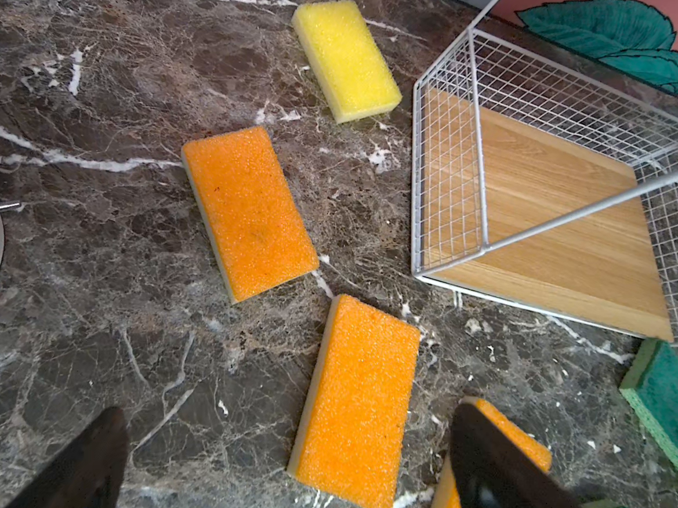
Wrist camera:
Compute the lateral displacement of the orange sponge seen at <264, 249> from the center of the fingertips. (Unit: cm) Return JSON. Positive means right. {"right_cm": -1.6}
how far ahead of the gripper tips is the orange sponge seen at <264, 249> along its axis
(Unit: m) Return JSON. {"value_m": 0.176}
